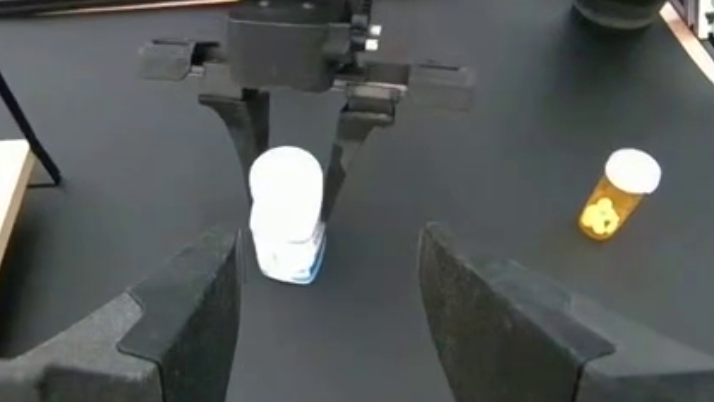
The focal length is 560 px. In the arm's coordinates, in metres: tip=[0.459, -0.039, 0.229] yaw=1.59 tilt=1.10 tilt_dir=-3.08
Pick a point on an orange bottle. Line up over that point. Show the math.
Orange bottle: at (617, 193)
Going straight down, the gripper lands: below the picture
Error right in the picture: about 0.174 m
Error up in the picture: about 0.143 m
Picture right, in the arm's axes = (cos(yaw), sin(yaw)) = (cos(1.59), sin(1.59)) = (-0.019, 1.000)
Picture up, in the arm's axes = (-sin(yaw), cos(yaw)) = (-1.000, -0.019)
Move = error right * picture right + error up * picture up = 0.174 * (-0.019, 1.000) + 0.143 * (-1.000, -0.019) = (-0.146, 0.171) m
Target = tip + move = (0.459, -0.039) + (-0.146, 0.171) = (0.313, 0.132) m
Length of the move = sqrt((-0.146)^2 + 0.171^2) = 0.225 m
Lined up before the move (within 0.02 m)? 0.225 >= 0.02, so no
